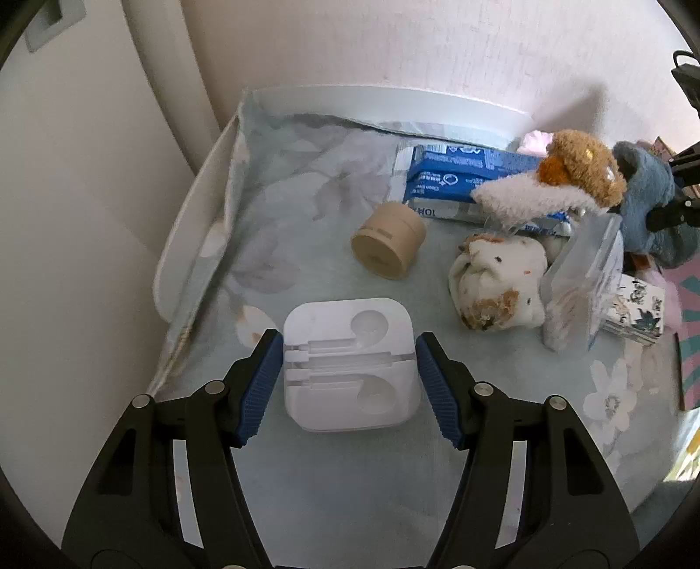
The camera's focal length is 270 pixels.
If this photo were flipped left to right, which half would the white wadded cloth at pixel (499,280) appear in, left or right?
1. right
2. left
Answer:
2. left
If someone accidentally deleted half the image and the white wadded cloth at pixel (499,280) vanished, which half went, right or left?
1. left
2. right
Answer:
2. right
